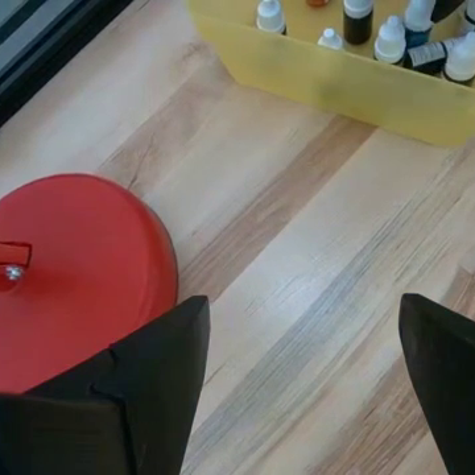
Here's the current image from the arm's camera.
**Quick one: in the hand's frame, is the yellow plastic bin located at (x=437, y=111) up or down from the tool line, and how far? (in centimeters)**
4.3 up

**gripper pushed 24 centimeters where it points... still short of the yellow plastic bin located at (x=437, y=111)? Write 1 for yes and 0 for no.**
0

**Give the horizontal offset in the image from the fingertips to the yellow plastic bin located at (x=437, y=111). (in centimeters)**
7.8 to the right

